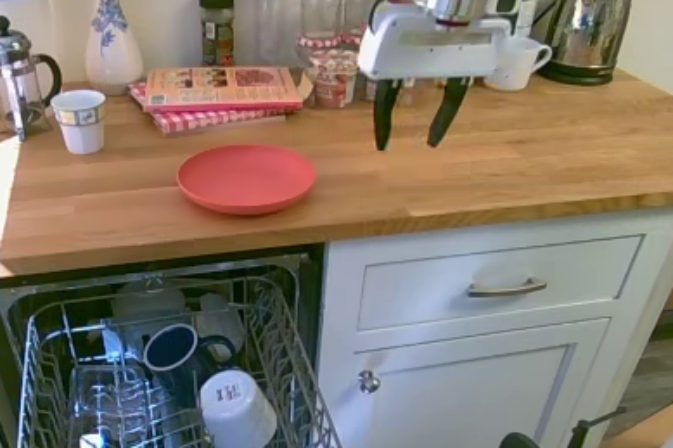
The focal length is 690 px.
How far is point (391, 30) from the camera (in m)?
0.77
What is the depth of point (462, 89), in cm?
87.1
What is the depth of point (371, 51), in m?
0.78
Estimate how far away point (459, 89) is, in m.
0.87
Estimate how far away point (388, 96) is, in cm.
83.0
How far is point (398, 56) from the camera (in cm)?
79.2
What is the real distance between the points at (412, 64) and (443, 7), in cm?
6.9
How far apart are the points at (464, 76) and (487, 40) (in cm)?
4.7
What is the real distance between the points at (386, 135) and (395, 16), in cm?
14.9
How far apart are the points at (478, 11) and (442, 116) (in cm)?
15.0
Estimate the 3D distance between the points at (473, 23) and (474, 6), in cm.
4.5
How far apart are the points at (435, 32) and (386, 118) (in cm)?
11.0
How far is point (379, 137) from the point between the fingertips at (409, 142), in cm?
5.1
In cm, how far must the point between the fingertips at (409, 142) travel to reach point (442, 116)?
5.2
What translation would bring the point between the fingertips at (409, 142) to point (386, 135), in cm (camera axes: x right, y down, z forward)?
-3.7, 0.1, -3.8
